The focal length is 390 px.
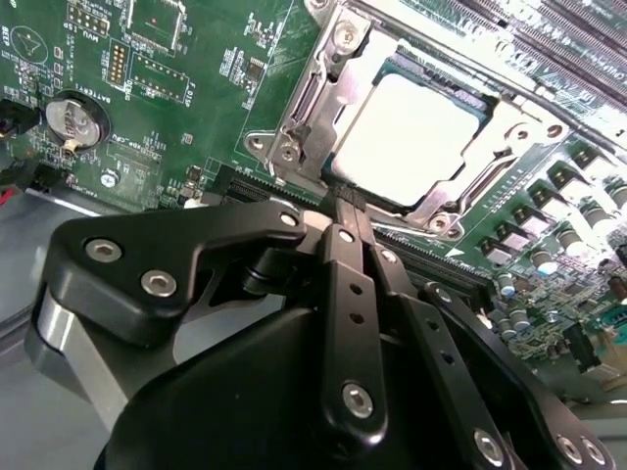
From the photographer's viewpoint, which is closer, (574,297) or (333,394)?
(333,394)

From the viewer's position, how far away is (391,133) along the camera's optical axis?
0.135 meters

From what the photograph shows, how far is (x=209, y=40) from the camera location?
12.8cm

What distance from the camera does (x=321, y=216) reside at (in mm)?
134

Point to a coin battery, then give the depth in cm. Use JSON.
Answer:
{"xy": [77, 117], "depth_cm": 14.4}

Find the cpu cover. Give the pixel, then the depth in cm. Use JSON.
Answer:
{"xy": [303, 99], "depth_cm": 13.3}

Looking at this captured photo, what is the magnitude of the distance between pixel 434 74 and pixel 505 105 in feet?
0.083

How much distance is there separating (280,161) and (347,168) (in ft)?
0.085

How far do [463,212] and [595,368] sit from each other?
0.374 ft

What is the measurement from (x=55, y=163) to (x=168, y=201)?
0.162 ft

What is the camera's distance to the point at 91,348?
0.067 m

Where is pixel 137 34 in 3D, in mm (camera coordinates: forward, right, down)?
(129, -59, -67)

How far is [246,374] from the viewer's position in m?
0.067

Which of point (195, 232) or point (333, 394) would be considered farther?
point (195, 232)

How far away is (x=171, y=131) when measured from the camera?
0.152 meters

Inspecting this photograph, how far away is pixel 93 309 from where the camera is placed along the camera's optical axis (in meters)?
0.068

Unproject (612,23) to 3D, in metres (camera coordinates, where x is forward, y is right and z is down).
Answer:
(0.114, 0.089, -0.062)

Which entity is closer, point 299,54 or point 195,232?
point 195,232

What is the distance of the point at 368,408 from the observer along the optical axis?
0.063 m
